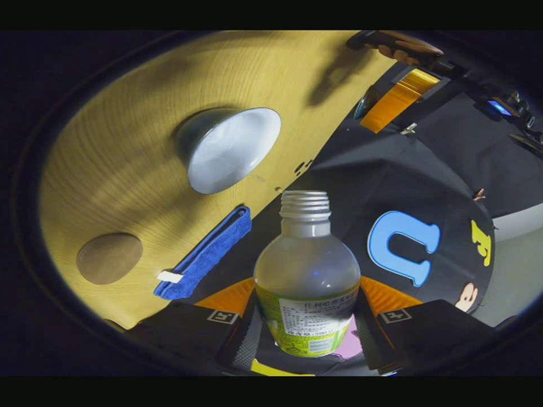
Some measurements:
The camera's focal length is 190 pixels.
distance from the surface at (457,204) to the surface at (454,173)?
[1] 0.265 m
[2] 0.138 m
[2]
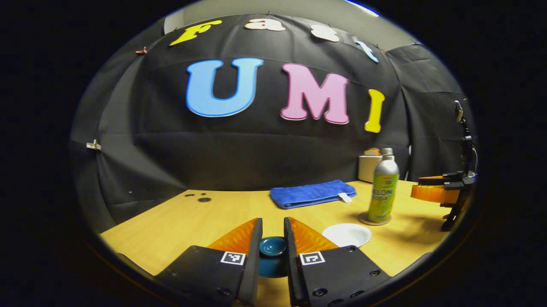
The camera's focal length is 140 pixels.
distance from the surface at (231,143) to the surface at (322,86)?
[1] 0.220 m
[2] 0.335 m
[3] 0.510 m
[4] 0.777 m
[3]
